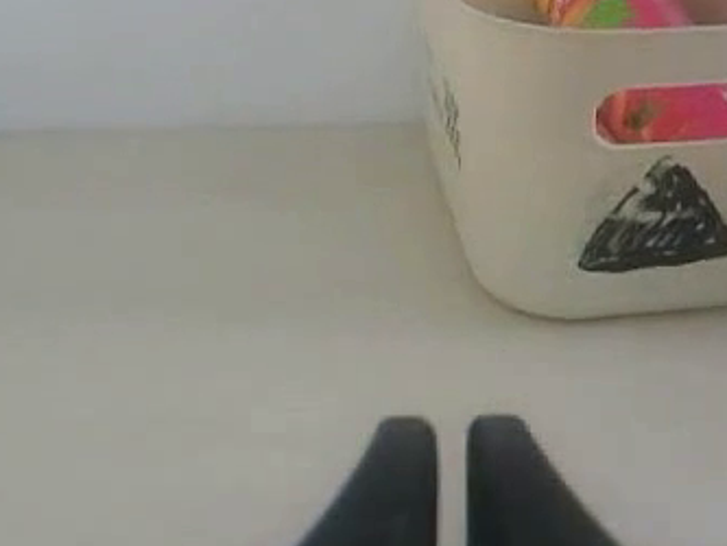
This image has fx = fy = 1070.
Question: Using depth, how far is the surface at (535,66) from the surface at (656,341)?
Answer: 5.6 inches

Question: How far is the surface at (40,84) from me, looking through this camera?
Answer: 26.8 inches

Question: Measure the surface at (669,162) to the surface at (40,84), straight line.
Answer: 16.1 inches

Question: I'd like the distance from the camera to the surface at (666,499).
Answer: 15.5 inches

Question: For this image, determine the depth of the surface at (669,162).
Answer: 17.5 inches

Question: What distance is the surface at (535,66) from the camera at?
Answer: 16.5 inches

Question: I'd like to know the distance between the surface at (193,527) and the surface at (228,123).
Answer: 14.1 inches

